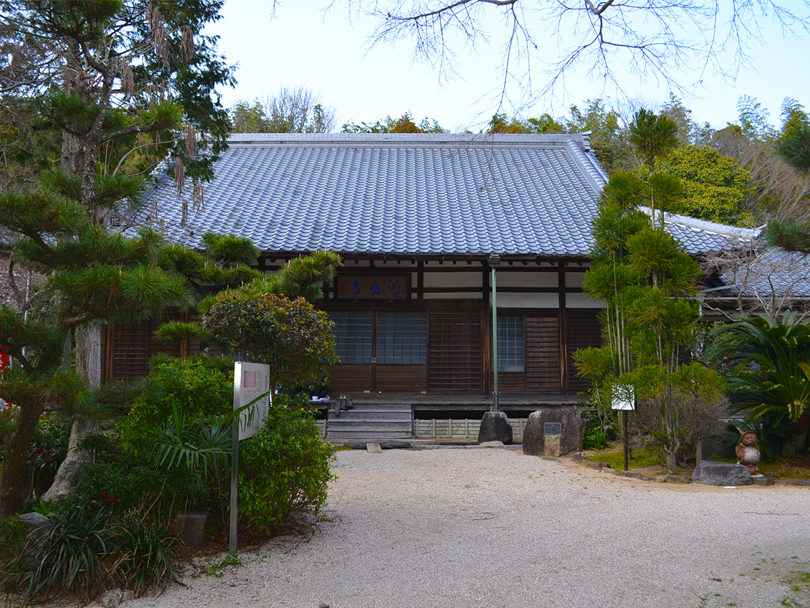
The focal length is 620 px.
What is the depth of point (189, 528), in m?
4.422
